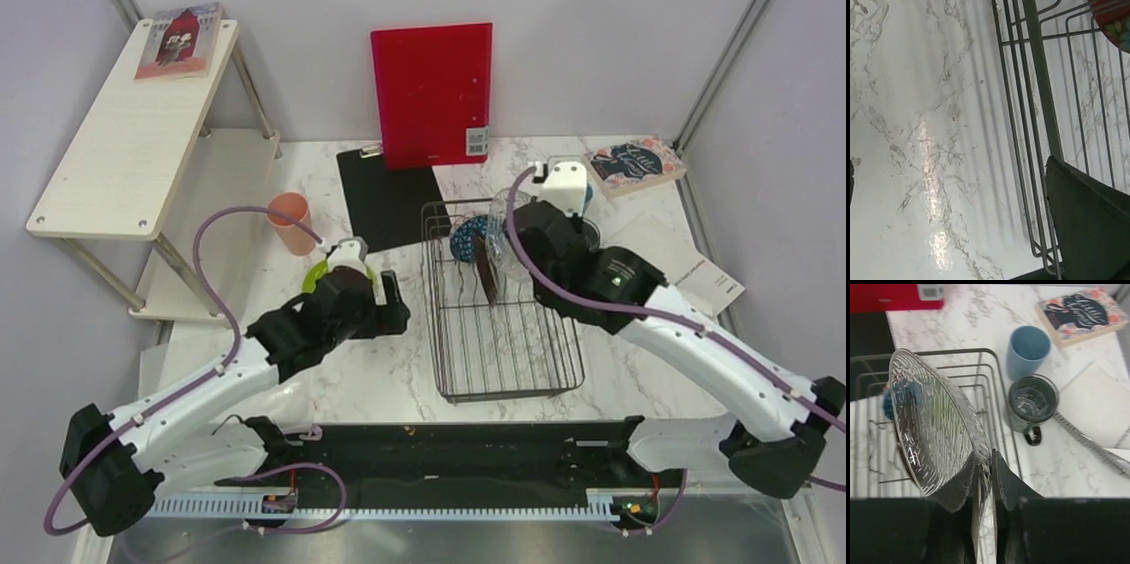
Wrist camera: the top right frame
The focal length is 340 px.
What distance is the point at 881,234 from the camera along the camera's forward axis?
0.270 meters

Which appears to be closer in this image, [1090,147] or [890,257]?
[890,257]

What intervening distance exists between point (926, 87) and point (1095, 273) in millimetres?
209

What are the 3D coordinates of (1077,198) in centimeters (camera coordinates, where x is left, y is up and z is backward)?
(-2.9, -1.9, -11.6)

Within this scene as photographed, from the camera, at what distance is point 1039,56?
0.617 ft

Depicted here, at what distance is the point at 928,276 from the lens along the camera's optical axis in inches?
11.51

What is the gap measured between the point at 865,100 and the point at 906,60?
0.154ft

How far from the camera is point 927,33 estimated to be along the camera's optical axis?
0.892ft

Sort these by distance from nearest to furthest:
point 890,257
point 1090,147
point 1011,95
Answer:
point 890,257 → point 1011,95 → point 1090,147

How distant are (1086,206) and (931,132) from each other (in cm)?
19.2

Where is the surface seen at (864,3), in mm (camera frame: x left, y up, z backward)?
(97, 106, -247)

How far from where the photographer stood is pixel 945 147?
0.946 ft

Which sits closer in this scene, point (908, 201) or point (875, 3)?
point (875, 3)

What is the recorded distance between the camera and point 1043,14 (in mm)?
320

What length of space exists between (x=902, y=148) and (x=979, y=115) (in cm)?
7.5

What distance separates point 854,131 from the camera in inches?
9.96

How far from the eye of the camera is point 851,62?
0.247m

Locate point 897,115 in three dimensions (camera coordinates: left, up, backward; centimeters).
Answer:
(7.6, 2.0, -26.7)

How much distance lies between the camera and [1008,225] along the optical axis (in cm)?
32.4

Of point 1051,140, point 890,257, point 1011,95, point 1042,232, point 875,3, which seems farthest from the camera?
point 1042,232

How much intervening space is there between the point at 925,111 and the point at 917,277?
5.61 inches

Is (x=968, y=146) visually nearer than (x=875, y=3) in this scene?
No

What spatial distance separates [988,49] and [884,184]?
0.487ft
